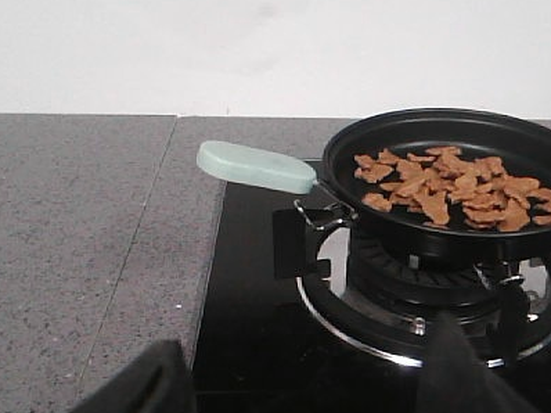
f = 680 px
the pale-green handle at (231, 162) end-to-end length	6.3 centimetres.
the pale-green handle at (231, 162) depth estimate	33.8 centimetres.
